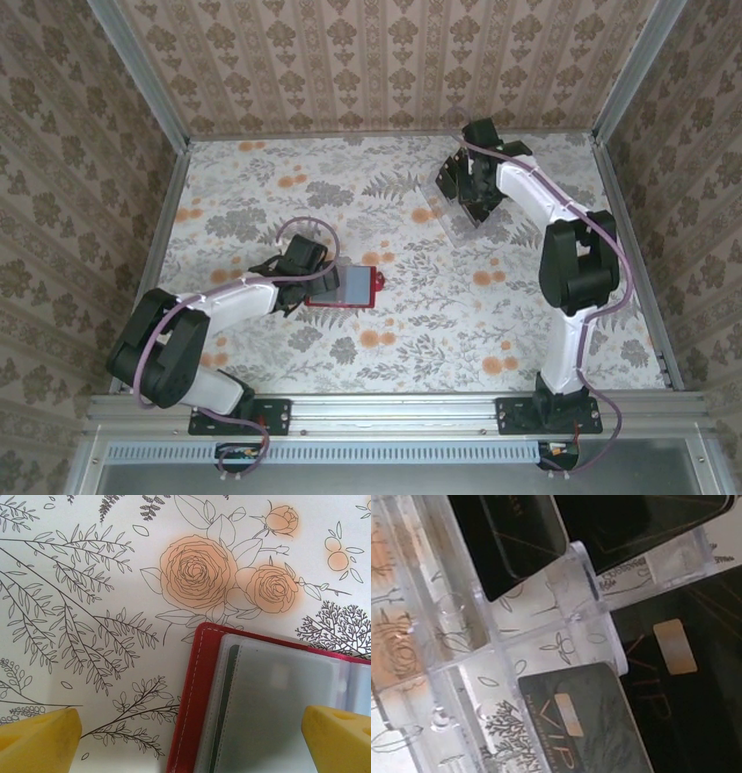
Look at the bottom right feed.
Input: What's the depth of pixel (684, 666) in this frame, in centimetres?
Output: 9.6 cm.
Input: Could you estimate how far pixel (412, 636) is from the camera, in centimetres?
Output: 19.3 cm.
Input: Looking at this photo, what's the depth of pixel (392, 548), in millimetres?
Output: 192 mm.
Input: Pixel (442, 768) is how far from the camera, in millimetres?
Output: 194 mm.
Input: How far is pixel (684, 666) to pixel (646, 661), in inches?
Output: 0.4 in.
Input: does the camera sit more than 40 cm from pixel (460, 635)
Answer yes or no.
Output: No.
